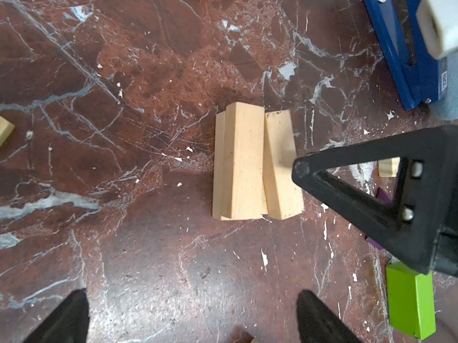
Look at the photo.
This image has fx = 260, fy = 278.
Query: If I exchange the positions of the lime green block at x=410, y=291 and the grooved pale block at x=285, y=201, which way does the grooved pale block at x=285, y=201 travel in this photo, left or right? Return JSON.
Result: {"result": "right"}
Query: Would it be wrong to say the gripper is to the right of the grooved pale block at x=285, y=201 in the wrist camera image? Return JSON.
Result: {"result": "yes"}
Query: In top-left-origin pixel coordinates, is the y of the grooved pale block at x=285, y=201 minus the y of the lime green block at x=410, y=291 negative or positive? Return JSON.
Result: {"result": "negative"}
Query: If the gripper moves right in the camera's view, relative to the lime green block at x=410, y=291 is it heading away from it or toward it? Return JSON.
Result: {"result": "toward it"}
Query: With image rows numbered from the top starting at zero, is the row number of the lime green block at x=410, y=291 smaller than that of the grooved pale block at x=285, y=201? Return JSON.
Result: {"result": "no"}
